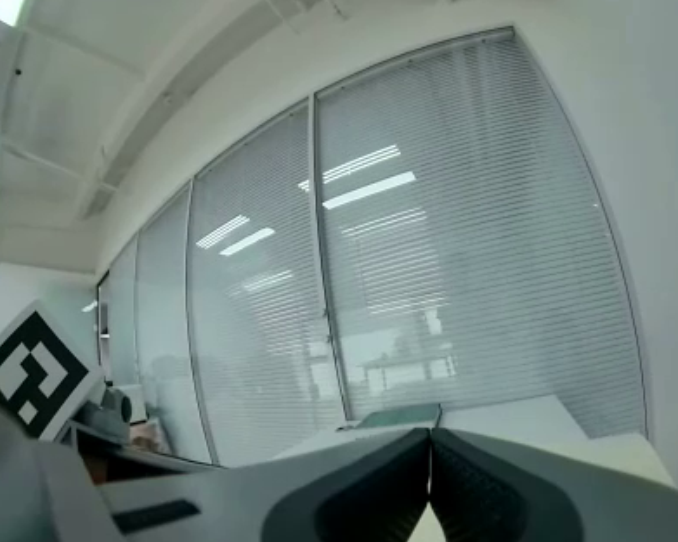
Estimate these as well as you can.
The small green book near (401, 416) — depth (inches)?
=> 29.3 in
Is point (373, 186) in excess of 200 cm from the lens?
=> no
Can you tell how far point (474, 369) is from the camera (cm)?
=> 73.0 cm
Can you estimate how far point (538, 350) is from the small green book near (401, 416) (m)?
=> 0.489 m
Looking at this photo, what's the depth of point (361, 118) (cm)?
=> 118.2 cm
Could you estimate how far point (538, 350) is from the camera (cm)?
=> 62.0 cm
